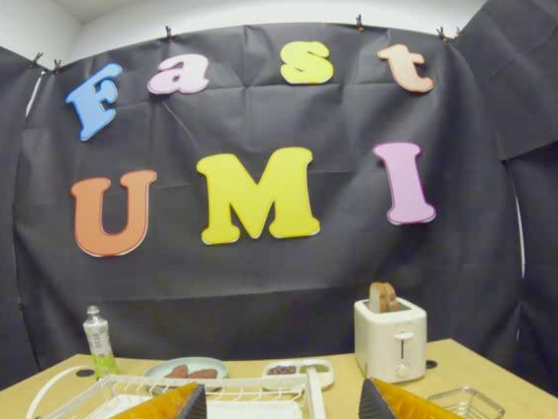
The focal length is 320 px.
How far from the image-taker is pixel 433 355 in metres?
0.646

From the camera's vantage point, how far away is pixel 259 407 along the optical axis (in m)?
0.445

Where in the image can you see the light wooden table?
(532, 413)

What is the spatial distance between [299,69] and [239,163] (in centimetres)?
49.1

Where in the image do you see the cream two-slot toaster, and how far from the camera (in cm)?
[390,340], 53.2 cm

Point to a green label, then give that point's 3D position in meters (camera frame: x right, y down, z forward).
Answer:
(99,342), at (-0.412, 0.322, 0.568)

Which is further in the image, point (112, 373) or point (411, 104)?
point (411, 104)

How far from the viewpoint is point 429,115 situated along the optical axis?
101.7cm

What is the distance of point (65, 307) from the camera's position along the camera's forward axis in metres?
0.826

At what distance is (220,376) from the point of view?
623 millimetres

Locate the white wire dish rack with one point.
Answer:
[277,393]

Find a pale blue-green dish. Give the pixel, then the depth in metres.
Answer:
(187, 368), 0.665 metres

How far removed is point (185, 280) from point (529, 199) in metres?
1.178

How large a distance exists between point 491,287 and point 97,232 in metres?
1.335

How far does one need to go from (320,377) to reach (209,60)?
1231mm

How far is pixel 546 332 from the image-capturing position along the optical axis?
2.214 ft

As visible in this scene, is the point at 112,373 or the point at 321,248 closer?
the point at 112,373

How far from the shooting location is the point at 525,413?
269mm

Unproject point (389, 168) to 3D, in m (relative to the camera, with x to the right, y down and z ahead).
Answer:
(0.356, -0.163, 0.987)

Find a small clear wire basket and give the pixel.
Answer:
[474, 405]

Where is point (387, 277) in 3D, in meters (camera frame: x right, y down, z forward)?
(0.335, 0.232, 0.912)

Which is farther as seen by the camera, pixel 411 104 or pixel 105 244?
pixel 411 104

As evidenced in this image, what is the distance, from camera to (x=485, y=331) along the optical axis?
2.783 ft
